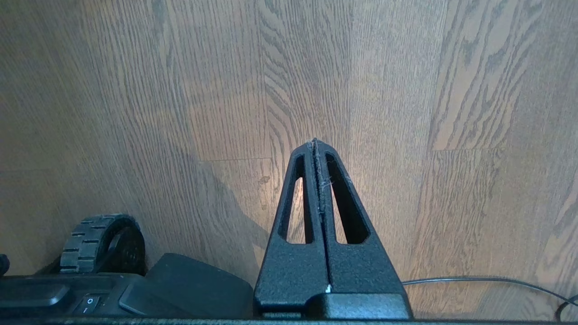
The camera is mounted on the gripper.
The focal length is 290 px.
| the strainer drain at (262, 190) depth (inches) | No strainer drain in this image. |
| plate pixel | No plate in this image. |
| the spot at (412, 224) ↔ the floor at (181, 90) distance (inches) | 17.6 |
